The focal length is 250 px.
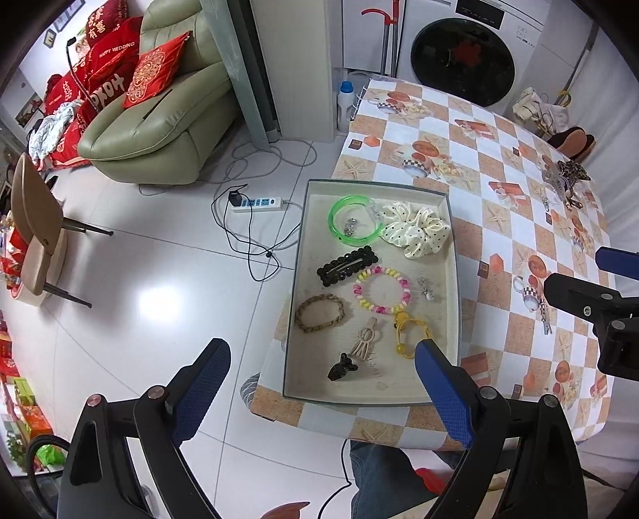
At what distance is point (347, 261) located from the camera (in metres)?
0.320

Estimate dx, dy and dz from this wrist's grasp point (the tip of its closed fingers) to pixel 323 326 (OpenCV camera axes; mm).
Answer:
(2, 32, 169)

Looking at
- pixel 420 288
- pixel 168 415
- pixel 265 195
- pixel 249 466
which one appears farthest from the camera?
pixel 265 195

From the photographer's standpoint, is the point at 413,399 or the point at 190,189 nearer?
the point at 413,399

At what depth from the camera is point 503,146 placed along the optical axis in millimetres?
392

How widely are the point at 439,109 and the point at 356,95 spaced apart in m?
0.716

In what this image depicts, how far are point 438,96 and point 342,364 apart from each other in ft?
2.032

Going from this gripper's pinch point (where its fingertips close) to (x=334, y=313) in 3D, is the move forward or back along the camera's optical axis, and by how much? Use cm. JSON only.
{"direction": "forward", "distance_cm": 17.6}

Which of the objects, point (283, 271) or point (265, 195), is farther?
point (265, 195)

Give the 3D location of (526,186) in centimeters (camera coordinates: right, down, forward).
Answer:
(43.0, -18.1, 36.1)

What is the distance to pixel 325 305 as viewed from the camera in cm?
31.0

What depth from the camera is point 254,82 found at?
0.737 meters

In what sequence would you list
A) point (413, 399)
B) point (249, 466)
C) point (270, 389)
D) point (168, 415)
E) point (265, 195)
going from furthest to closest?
point (265, 195), point (249, 466), point (270, 389), point (413, 399), point (168, 415)

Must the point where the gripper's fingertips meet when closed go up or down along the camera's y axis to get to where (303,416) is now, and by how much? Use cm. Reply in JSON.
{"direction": "down", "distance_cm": 14.6}

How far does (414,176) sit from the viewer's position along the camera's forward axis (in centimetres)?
37.2

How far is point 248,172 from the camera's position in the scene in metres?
1.080

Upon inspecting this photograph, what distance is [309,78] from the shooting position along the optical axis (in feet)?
2.488

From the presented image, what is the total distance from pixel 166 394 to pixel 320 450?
0.901 meters

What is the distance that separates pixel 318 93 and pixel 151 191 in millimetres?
1042

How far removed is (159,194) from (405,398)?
1.421 m

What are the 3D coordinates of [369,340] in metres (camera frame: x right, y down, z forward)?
(0.058, 0.083, 0.290)

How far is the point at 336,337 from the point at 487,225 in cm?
30.7

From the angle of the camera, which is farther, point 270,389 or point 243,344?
point 243,344

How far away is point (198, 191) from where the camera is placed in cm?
106.7

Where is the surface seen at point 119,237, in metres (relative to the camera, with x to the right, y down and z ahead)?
(-1.154, -0.201, 1.037)

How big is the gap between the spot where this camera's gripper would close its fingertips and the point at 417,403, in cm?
19.8

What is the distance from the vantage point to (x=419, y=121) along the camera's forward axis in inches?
16.27
